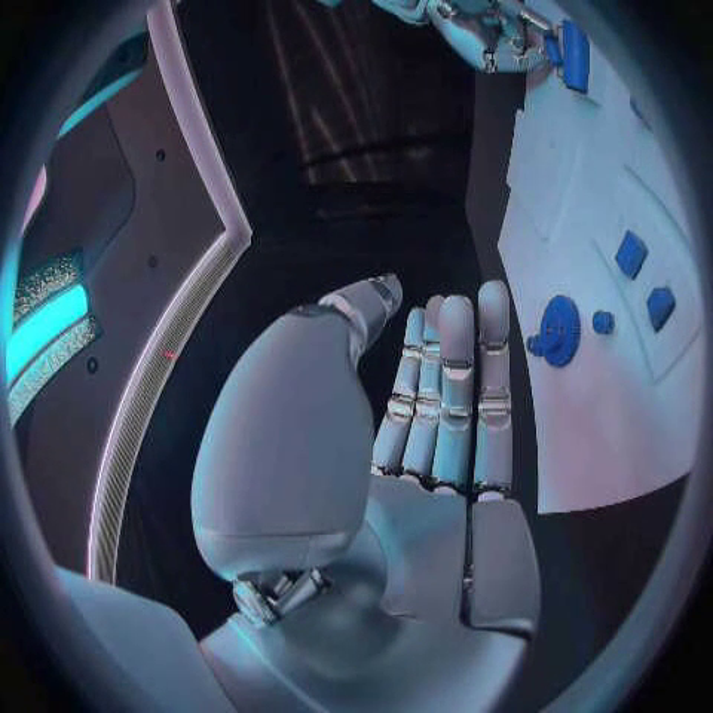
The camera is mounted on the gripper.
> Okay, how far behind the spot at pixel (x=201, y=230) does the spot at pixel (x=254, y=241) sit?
0.35 meters
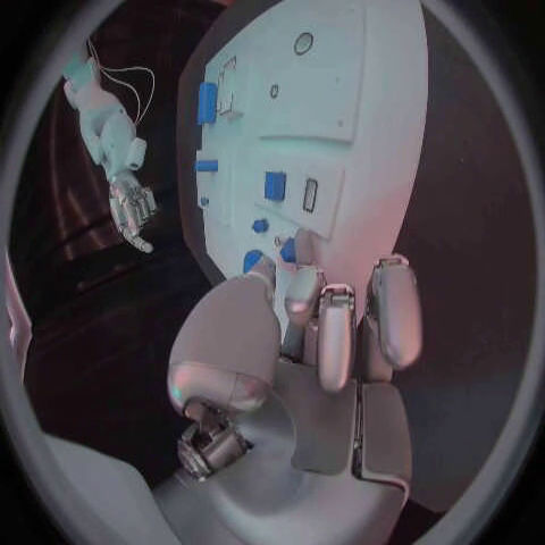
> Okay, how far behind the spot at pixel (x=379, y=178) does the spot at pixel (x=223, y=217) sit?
0.16 meters
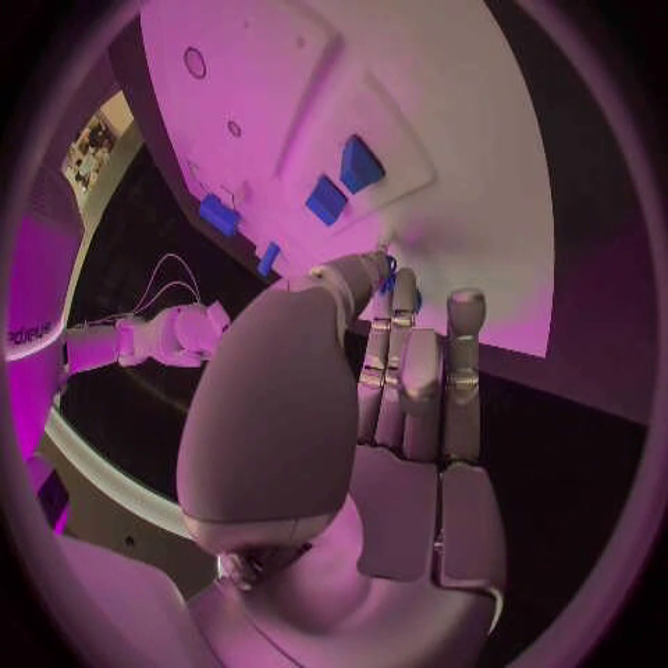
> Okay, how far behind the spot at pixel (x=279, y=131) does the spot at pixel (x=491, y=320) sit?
0.04 meters
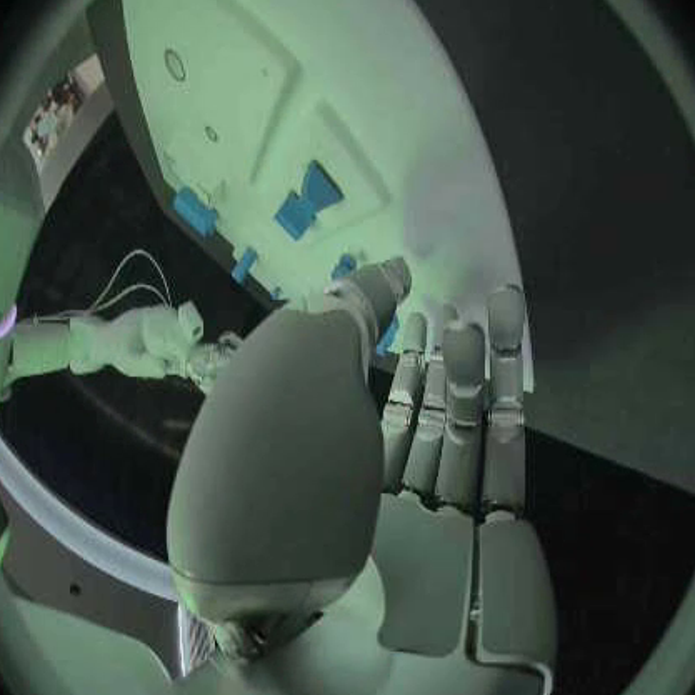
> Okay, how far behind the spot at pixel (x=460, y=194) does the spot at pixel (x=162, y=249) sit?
0.42 meters
